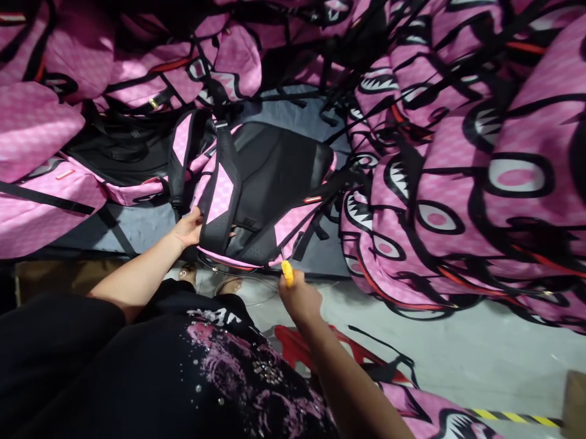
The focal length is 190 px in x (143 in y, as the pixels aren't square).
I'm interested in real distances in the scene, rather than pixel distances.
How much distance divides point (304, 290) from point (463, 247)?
0.317m

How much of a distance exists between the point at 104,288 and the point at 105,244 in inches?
12.54

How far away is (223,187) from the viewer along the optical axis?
0.409m

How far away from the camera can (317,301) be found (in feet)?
1.441

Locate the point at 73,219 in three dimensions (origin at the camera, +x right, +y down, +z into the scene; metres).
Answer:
(-0.527, 0.000, 0.318)

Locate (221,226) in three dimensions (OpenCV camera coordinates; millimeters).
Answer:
(-150, 20, 397)

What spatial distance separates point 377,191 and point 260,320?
45.64 inches

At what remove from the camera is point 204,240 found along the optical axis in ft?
1.285

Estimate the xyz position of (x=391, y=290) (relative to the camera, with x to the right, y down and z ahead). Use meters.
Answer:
(0.219, 0.233, 0.604)

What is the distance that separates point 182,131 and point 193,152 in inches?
3.05

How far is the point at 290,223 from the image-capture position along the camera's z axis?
1.641 feet

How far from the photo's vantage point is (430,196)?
0.535 m

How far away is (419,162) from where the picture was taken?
1.933 ft

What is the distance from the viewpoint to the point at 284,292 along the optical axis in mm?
438

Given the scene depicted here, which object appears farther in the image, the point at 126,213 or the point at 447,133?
the point at 447,133

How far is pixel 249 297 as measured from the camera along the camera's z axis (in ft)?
3.952

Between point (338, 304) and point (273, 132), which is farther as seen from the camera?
point (338, 304)

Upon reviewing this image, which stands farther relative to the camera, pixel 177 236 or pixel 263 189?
pixel 263 189

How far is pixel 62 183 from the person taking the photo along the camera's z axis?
0.850ft

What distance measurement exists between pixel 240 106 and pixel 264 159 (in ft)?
1.392

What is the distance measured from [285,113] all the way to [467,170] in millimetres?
598
